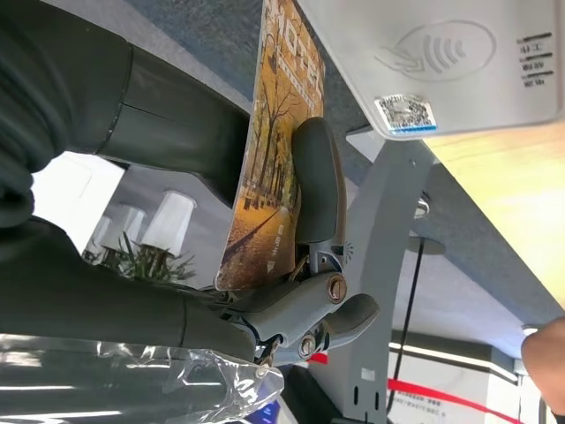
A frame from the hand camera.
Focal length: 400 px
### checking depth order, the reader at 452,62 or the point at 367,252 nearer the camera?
The reader at 452,62

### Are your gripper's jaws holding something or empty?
Holding something

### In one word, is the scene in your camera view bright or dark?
Bright

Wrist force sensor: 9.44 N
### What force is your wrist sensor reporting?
9.44 N

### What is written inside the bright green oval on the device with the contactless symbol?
The oval isn't bright green; it's a grey outline, with a hand and contactless waves inside it.

